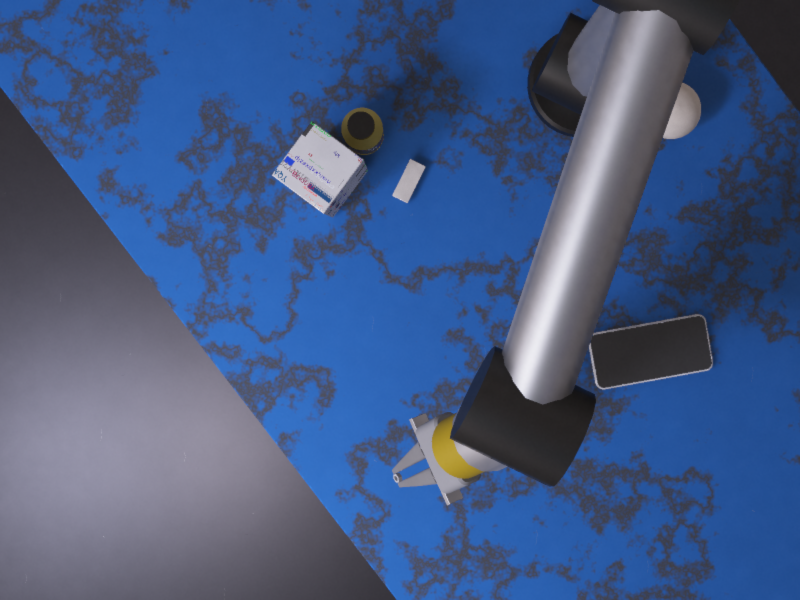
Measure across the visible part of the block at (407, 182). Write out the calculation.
Physical size ≈ 4.7 cm
Endpoints: (400, 199), (417, 163)
Size in pixels = √((417 - 400)² + (199 - 163)²) = 40 px
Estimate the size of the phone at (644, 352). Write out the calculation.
Physical size ≈ 14.0 cm
Endpoints: (592, 362), (708, 341)
Size in pixels = √((708 - 592)² + (362 - 341)²) = 118 px
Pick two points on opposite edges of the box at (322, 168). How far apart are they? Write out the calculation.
Physical size ≈ 6.9 cm
Endpoints: (302, 196), (341, 143)
Size in pixels = √((341 - 302)² + (196 - 143)²) = 66 px
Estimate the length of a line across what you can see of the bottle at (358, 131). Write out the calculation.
Physical size ≈ 4.4 cm
Endpoints: (342, 131), (382, 131)
Size in pixels = 382 - 342 = 40 px
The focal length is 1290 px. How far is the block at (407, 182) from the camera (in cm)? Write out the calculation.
Depth = focal length × physical size / size in pixels = 1290 × 4.7 / 40 = 151.6 cm
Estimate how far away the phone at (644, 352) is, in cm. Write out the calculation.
Depth = focal length × physical size / size in pixels = 1290 × 14.0 / 118 = 153.1 cm
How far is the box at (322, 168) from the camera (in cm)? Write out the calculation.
Depth = focal length × physical size / size in pixels = 1290 × 6.9 / 66 = 134.9 cm
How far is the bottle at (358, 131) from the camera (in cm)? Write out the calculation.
Depth = focal length × physical size / size in pixels = 1290 × 4.4 / 40 = 141.9 cm
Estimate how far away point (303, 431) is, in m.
1.55
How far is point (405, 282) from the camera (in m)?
1.54
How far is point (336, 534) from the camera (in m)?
2.30
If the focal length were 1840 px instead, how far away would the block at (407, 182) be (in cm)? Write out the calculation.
Depth = focal length × physical size / size in pixels = 1840 × 4.7 / 40 = 216.2 cm
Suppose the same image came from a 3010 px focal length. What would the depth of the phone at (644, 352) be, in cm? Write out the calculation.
Depth = focal length × physical size / size in pixels = 3010 × 14.0 / 118 = 357.1 cm
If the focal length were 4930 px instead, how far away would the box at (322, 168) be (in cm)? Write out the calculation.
Depth = focal length × physical size / size in pixels = 4930 × 6.9 / 66 = 515.4 cm
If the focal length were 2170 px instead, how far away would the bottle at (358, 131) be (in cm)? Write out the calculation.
Depth = focal length × physical size / size in pixels = 2170 × 4.4 / 40 = 238.7 cm
